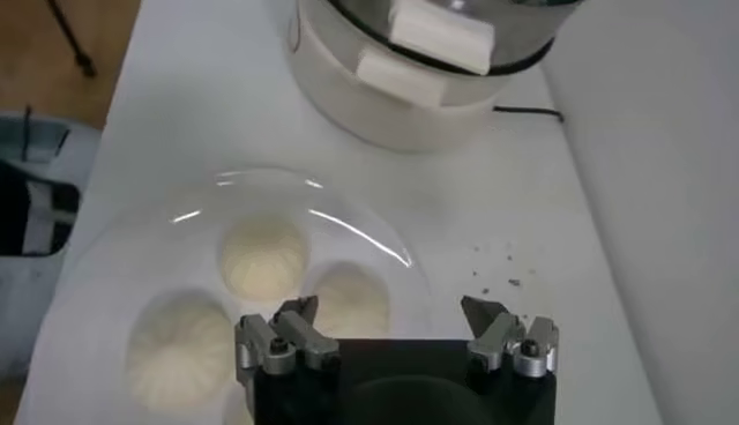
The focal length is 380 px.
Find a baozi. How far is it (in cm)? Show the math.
Position in the image: (266, 256)
Endpoints: (256, 302), (271, 214)
Apparent span = √((271 - 256)² + (302 - 214)²) = 89 px
Real span ≈ 8.5 cm
Depth = focal length × real span / apparent span = 380 × 8.5 / 89 = 36.3 cm
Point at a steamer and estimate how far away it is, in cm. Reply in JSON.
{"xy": [427, 71], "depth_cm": 32.5}
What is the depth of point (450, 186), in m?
0.47
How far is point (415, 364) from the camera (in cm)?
15.0
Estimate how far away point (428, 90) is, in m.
0.33
